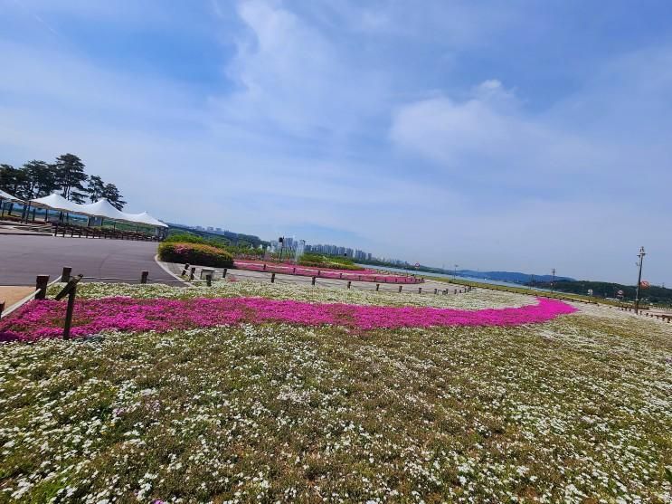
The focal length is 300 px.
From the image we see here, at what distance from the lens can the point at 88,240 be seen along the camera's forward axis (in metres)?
49.7

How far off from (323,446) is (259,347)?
5612 mm

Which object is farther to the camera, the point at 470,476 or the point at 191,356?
the point at 191,356

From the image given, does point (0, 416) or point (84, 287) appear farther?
point (84, 287)

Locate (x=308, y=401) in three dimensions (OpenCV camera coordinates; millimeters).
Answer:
(-681, 3744, 7496)

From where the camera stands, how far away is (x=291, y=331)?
43.9 feet

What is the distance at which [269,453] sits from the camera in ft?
17.9

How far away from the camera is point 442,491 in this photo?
509 cm

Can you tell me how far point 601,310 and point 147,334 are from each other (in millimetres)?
60961

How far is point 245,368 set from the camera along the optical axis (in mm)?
8938

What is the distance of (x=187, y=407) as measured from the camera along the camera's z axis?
21.7 ft

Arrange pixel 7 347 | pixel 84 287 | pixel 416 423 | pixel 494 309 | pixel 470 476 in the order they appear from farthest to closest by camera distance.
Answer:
pixel 494 309
pixel 84 287
pixel 7 347
pixel 416 423
pixel 470 476

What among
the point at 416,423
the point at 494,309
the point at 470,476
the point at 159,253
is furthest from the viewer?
the point at 159,253

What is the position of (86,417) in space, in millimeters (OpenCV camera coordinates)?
(-4957, 3287, 5934)

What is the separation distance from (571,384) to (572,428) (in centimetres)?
415

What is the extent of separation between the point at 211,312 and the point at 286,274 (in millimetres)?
27932

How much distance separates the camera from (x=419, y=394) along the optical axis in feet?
28.7

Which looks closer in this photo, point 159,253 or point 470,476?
point 470,476

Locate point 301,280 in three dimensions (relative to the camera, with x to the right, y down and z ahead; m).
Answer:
(-4.37, 3.57, 38.00)

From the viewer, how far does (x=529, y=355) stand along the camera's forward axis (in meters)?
14.3

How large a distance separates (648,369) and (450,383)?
40.5 ft

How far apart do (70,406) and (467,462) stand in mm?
8081

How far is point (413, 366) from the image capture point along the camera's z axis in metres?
10.9
